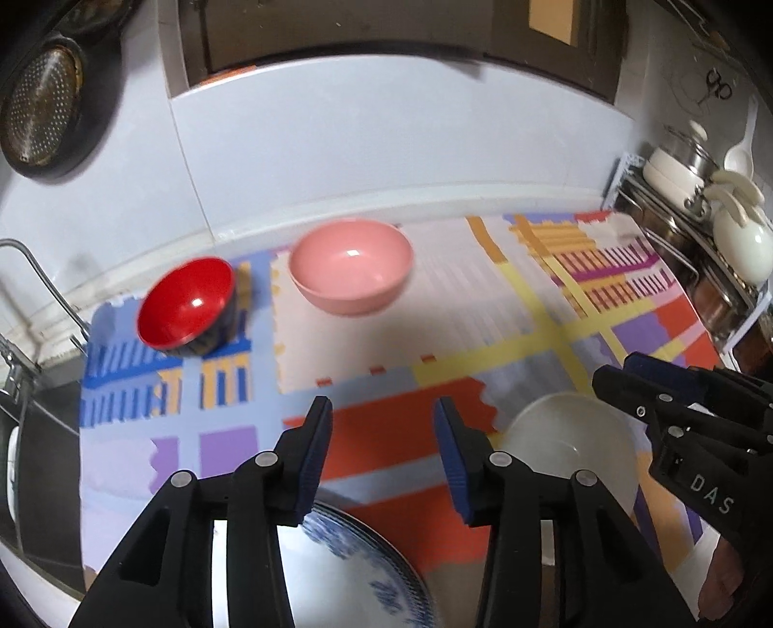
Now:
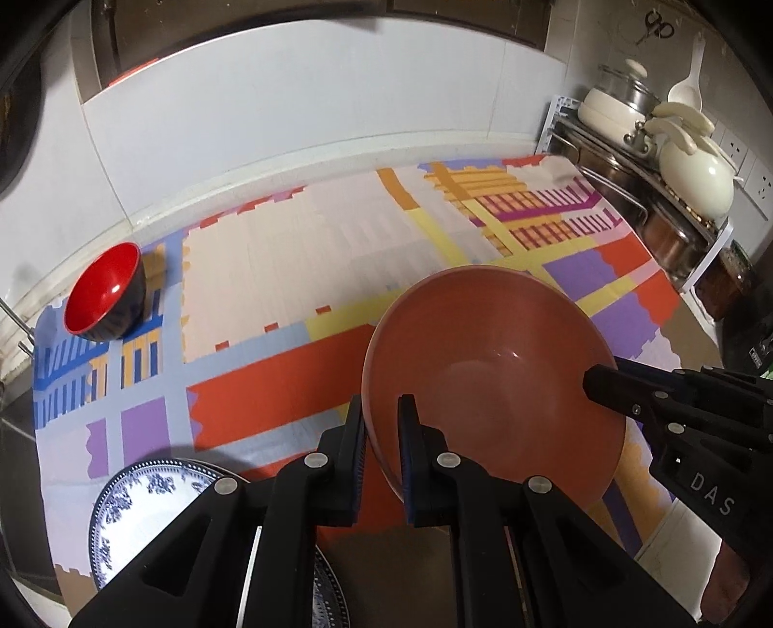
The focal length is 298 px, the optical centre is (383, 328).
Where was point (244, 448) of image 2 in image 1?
[348, 486]
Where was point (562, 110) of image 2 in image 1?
[629, 168]
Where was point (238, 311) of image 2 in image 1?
[340, 349]
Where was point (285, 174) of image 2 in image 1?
[380, 210]
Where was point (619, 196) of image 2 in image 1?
[675, 258]
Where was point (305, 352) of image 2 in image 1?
[411, 398]
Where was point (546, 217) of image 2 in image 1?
[613, 277]
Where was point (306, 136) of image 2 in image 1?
[403, 175]
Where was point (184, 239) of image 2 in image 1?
[273, 261]
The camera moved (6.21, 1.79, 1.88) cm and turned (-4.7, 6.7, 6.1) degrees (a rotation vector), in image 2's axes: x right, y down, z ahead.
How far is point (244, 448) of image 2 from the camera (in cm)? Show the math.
Same point in image 1: (348, 486)
Lens distortion: too large to triangulate
Depth by eye ≈ 18.6 cm
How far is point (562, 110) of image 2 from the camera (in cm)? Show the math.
Same point in image 1: (629, 168)
Lens distortion: too large to triangulate
Depth by eye ≈ 36.0 cm
